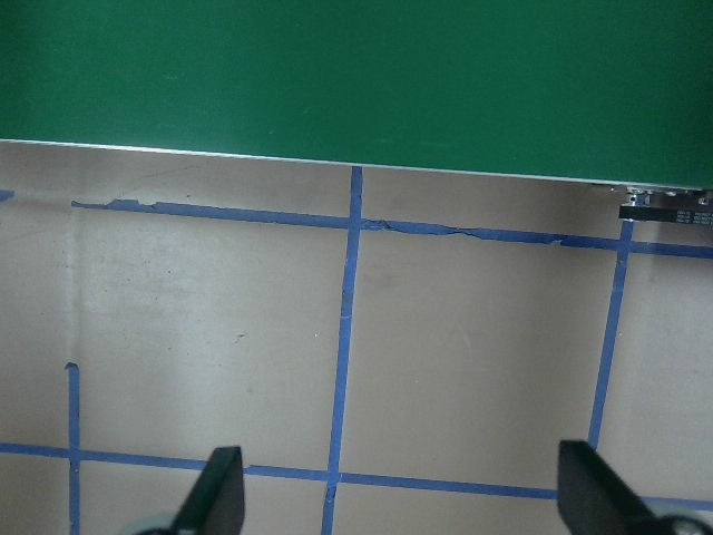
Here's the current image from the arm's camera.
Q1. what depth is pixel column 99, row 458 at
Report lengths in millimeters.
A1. 490 millimeters

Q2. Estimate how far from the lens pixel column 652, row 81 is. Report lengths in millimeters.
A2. 368 millimeters

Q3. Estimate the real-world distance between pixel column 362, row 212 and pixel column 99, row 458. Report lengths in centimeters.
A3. 34.1 centimeters

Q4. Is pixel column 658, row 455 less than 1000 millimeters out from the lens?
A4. yes

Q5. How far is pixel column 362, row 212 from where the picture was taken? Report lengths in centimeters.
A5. 45.4 centimeters

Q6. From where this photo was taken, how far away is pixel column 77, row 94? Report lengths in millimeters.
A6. 375 millimeters

